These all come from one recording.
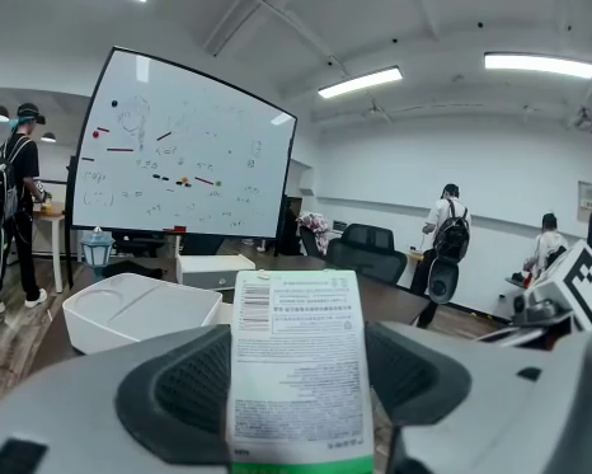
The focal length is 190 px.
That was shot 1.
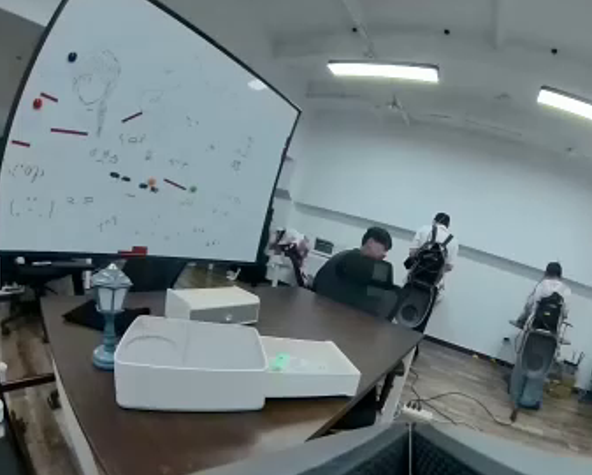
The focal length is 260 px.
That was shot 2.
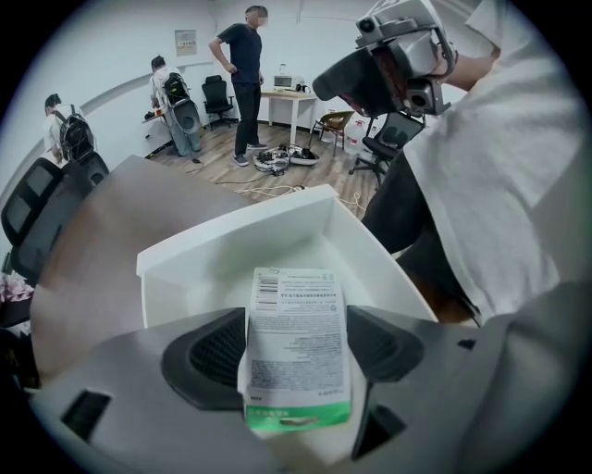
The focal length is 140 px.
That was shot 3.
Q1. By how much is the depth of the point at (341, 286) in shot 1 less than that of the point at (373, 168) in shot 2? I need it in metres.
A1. 3.78 meters

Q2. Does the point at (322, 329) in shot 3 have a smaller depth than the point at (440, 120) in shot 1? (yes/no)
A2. yes

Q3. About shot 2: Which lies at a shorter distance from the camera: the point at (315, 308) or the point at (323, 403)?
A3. the point at (323, 403)

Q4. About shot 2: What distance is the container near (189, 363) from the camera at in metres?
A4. about 0.44 meters

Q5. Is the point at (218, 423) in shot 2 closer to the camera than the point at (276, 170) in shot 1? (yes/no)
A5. yes

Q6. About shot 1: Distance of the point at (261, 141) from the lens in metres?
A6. about 1.12 meters

